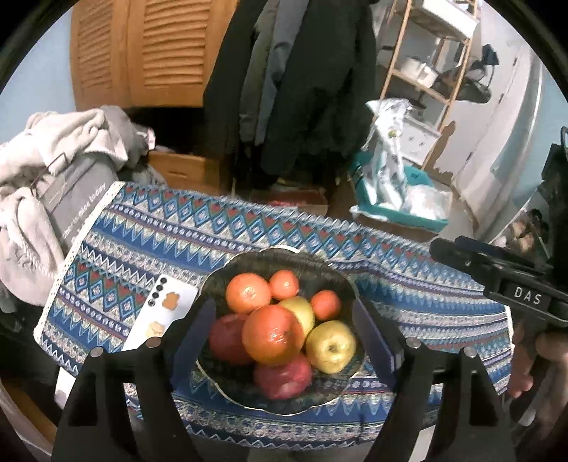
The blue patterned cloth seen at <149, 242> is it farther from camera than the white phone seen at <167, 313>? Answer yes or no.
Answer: yes
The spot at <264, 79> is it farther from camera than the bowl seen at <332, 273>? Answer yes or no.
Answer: yes
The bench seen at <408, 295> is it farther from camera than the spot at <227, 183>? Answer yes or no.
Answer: no
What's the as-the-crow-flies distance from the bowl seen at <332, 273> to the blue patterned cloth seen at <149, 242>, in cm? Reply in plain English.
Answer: Measured in 3D, the distance from the bowl seen at <332, 273> to the blue patterned cloth seen at <149, 242> is 32.4 cm.
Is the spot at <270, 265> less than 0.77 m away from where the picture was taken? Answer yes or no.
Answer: yes
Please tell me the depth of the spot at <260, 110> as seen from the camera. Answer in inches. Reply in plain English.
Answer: The camera sees the spot at <260, 110> at a depth of 18.7 in.
